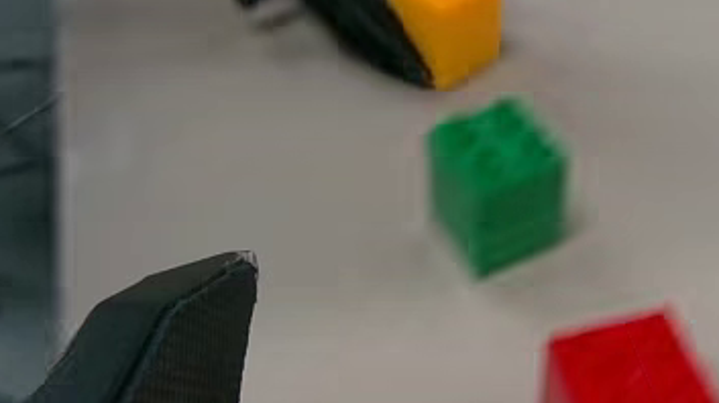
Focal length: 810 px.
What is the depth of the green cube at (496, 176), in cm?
23.7
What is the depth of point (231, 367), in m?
0.089
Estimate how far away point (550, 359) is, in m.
0.178
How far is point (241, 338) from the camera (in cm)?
9.2
